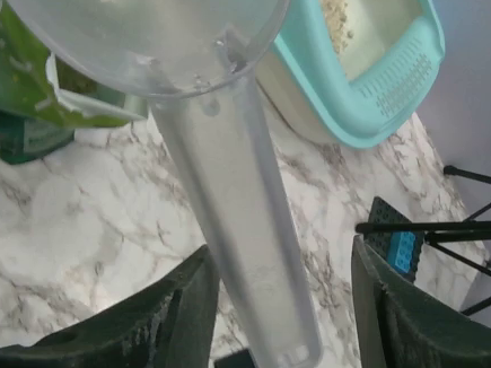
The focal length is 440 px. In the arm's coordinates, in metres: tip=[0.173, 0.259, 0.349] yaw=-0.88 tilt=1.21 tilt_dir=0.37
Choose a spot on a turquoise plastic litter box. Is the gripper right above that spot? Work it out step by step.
Turquoise plastic litter box: pixel (329, 107)
Going straight down, the gripper lands at: (62, 281)
Offset right in the image ≈ 0.240 m
Offset up in the image ≈ 0.198 m
Image right, in the arm's axes = (cos(yaw), sin(yaw)) = (cos(-0.88), sin(-0.88)) = (0.637, -0.771)
Image up, in the arm's axes = (-sin(yaw), cos(yaw)) = (0.771, 0.637)
Move = offset right × image right + offset up × image up = 0.240 × (0.637, -0.771) + 0.198 × (0.771, 0.637) = (0.306, -0.059) m
New position = tip + move = (0.173, 0.259) + (0.306, -0.059) = (0.479, 0.200) m
Length of the move = √(0.306² + (-0.059)²) = 0.312 m
Lined up (within 0.02 m)? 0.312 ≥ 0.02, so no
